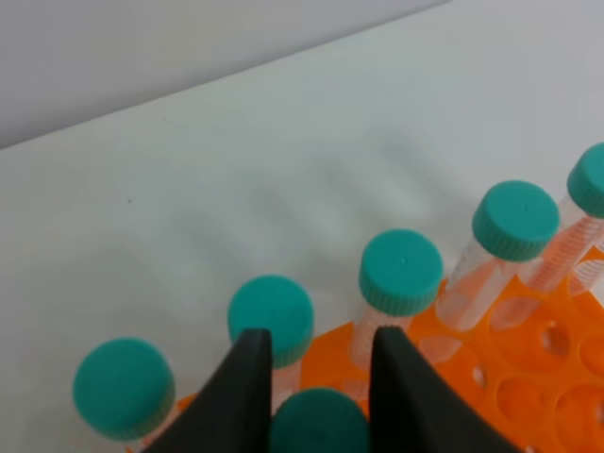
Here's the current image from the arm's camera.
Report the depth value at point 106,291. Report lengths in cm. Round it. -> Approximately 25 centimeters.
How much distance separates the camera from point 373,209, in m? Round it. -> About 0.29 meters from the camera.
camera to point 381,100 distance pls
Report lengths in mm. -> The depth is 326 millimeters.
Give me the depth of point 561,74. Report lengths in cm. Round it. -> 34 centimeters or so.
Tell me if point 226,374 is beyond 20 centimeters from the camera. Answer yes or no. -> No.
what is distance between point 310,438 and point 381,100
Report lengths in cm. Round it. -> Estimated: 25 centimeters.
